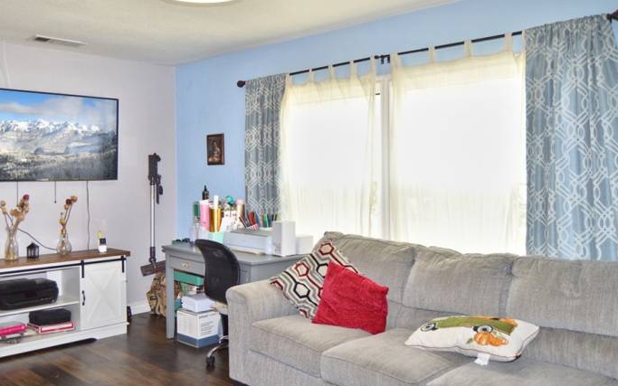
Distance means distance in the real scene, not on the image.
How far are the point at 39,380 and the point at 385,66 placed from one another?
3.17 metres

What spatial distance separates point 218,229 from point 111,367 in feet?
4.37

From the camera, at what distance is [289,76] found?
14.9ft

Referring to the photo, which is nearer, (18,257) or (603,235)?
(603,235)

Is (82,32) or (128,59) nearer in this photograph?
(82,32)

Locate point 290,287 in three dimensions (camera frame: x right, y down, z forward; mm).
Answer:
(-112, 588, 3462)

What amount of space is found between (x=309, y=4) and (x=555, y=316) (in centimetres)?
238

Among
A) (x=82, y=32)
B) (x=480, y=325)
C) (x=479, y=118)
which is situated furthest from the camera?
(x=82, y=32)

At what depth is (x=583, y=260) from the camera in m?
2.77

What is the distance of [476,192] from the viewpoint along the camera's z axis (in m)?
3.50

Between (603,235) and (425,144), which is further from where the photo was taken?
(425,144)

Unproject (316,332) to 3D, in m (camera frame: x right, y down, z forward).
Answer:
(0.04, 0.77, 3.08)

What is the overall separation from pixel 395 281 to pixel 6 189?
3.32m

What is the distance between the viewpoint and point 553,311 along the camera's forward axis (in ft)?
8.73

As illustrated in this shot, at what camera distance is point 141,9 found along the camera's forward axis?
3730mm

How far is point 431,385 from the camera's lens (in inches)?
94.3

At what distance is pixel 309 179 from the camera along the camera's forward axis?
4424 millimetres

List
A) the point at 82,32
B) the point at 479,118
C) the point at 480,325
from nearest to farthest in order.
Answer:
the point at 480,325
the point at 479,118
the point at 82,32

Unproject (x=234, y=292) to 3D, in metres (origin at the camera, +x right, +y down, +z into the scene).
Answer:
(-0.45, 0.61, 3.40)

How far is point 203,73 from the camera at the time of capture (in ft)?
17.9

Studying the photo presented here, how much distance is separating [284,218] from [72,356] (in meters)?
1.92

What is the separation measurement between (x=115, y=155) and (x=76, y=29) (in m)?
1.37

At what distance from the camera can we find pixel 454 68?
11.7 ft
